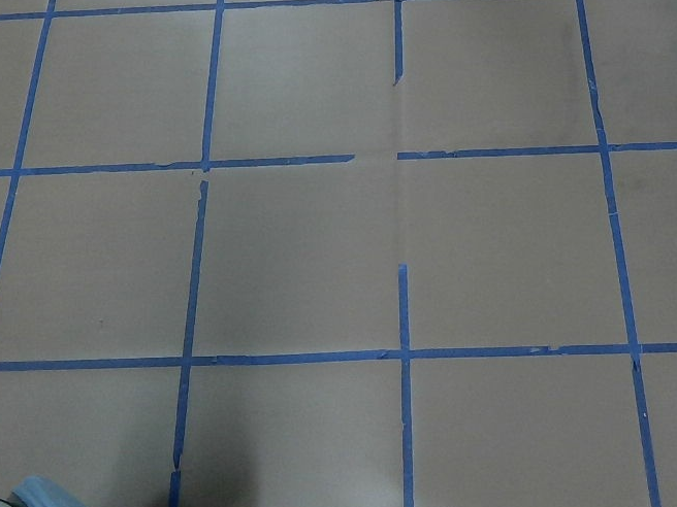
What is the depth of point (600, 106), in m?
0.90
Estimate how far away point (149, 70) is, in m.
0.95
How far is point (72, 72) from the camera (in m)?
0.96
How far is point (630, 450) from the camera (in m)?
0.73
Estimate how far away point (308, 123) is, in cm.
90.8
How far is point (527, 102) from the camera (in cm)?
90.3
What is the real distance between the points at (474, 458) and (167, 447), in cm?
32.1
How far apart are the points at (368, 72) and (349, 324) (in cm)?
32.8
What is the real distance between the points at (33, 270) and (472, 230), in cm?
51.8
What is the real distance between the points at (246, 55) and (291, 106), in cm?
10.2
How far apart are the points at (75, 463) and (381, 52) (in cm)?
59.3
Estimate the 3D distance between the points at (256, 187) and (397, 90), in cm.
21.6
